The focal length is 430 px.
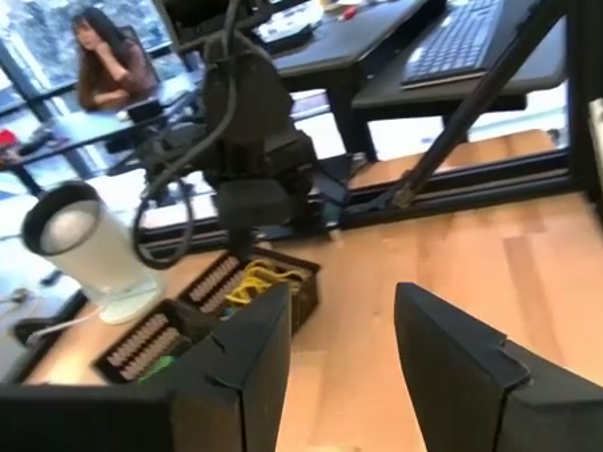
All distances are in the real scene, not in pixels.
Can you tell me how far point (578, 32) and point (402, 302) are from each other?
44.1cm

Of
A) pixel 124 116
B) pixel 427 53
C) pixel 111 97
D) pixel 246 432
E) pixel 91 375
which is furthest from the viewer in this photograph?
pixel 111 97

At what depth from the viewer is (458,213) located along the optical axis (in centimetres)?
55.3

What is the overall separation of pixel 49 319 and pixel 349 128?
0.627 m

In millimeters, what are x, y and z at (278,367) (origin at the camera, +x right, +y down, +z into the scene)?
(-4, 27, 83)

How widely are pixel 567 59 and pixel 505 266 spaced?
219mm

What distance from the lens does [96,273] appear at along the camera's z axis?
57.6 cm

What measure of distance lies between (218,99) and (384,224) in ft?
1.098

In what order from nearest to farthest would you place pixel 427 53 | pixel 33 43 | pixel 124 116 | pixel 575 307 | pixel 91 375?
pixel 575 307 → pixel 91 375 → pixel 427 53 → pixel 124 116 → pixel 33 43

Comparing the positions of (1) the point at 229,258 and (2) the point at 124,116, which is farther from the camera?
(2) the point at 124,116

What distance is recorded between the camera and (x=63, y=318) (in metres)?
0.652

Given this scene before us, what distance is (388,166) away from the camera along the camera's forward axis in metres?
0.704

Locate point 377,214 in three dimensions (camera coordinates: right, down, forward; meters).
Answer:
(0.103, -0.015, 0.585)

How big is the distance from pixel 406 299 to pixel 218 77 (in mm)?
255

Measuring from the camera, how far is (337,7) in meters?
1.146

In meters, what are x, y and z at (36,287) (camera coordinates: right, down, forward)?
(-1.728, 0.404, 2.790)

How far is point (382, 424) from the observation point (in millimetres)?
361

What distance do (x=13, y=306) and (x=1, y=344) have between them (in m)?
0.379

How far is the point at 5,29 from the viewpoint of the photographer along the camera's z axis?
11.206 feet

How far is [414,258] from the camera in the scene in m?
0.512

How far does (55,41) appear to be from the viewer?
11.224 feet

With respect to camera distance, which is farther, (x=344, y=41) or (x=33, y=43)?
(x=33, y=43)

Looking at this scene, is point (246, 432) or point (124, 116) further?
point (124, 116)
